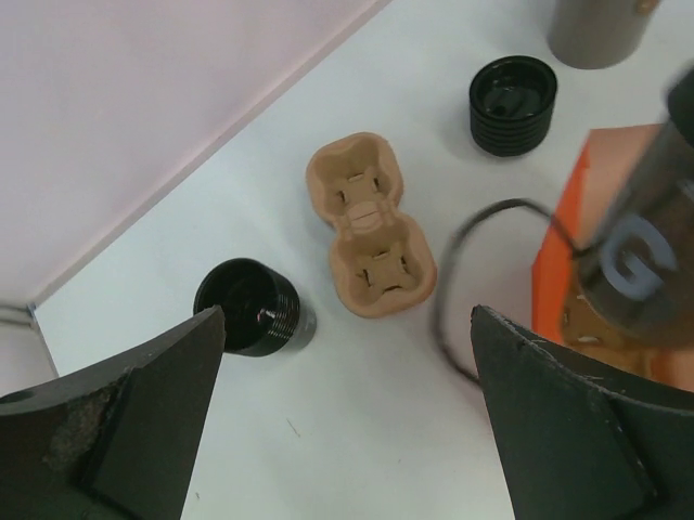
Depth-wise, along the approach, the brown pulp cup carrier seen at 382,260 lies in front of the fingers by 9 inches.
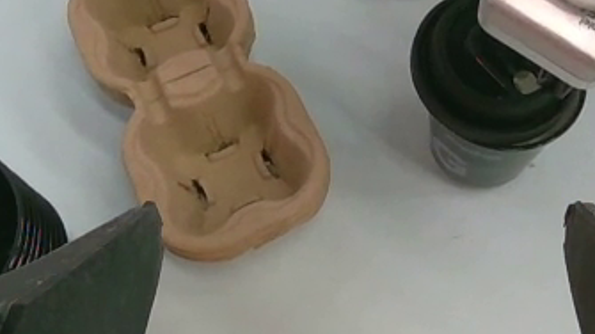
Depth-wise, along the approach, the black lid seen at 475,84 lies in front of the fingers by 6 inches.
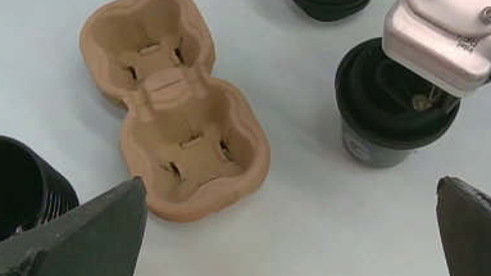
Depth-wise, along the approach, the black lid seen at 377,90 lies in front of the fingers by 6 inches.
